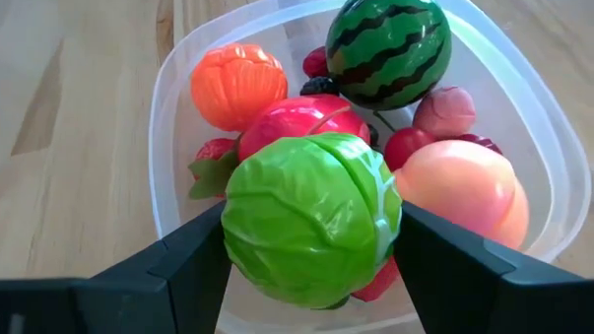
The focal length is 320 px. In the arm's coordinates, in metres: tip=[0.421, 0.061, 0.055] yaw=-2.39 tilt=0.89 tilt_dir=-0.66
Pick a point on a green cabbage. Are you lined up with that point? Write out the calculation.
Green cabbage: pixel (310, 219)
Where the gripper would land if it went straight down: (314, 212)
Offset right in the image: about 0.003 m
Offset up in the image: about -0.013 m
Image right, in the arm's axes = (cos(yaw), sin(yaw)) = (cos(-2.39), sin(-2.39)) = (-0.731, -0.683)
Image up, in the arm's axes = (-sin(yaw), cos(yaw)) = (0.683, -0.731)
Move = offset right * image right + offset up * image up = 0.003 * (-0.731, -0.683) + (-0.013) * (0.683, -0.731) = (-0.011, 0.007) m
New position = tip + move = (0.421, 0.061) + (-0.011, 0.007) = (0.410, 0.068) m
Distance to move = sqrt((-0.011)^2 + 0.007^2) = 0.013 m
Lined up (within 0.02 m)? 0.013 < 0.02, so yes
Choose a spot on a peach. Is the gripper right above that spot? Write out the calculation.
Peach: pixel (461, 188)
Where the gripper would land if it went straight down: (314, 212)
Offset right in the image: about 0.051 m
Offset up in the image: about 0.007 m
Image right, in the arm's axes = (cos(yaw), sin(yaw)) = (cos(-2.39), sin(-2.39)) = (-0.731, -0.683)
Image up, in the arm's axes = (-sin(yaw), cos(yaw)) = (0.683, -0.731)
Move = offset right * image right + offset up * image up = 0.051 * (-0.731, -0.683) + 0.007 * (0.683, -0.731) = (-0.032, -0.040) m
New position = tip + move = (0.421, 0.061) + (-0.032, -0.040) = (0.389, 0.021) m
Distance to move = sqrt((-0.032)^2 + (-0.040)^2) = 0.051 m
Lined up (within 0.02 m)? 0.051 >= 0.02, so no
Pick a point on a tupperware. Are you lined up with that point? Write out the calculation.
Tupperware: pixel (173, 88)
Where the gripper would land if it went straight down: (314, 212)
Offset right in the image: about -0.095 m
Offset up in the image: about 0.112 m
Image right, in the arm's axes = (cos(yaw), sin(yaw)) = (cos(-2.39), sin(-2.39)) = (-0.731, -0.683)
Image up, in the arm's axes = (-sin(yaw), cos(yaw)) = (0.683, -0.731)
Move = offset right * image right + offset up * image up = -0.095 * (-0.731, -0.683) + 0.112 * (0.683, -0.731) = (0.146, -0.017) m
New position = tip + move = (0.421, 0.061) + (0.146, -0.017) = (0.567, 0.044) m
Distance to move = sqrt(0.146^2 + (-0.017)^2) = 0.147 m
Lined up (within 0.02 m)? 0.147 >= 0.02, so no
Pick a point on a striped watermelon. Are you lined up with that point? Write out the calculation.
Striped watermelon: pixel (388, 44)
Where the gripper would land if it went straight down: (314, 212)
Offset right in the image: about 0.036 m
Offset up in the image: about 0.071 m
Image right, in the arm's axes = (cos(yaw), sin(yaw)) = (cos(-2.39), sin(-2.39)) = (-0.731, -0.683)
Image up, in the arm's axes = (-sin(yaw), cos(yaw)) = (0.683, -0.731)
Move = offset right * image right + offset up * image up = 0.036 * (-0.731, -0.683) + 0.071 * (0.683, -0.731) = (0.022, -0.076) m
New position = tip + move = (0.421, 0.061) + (0.022, -0.076) = (0.443, -0.015) m
Distance to move = sqrt(0.022^2 + (-0.076)^2) = 0.079 m
Lined up (within 0.02 m)? 0.079 >= 0.02, so no
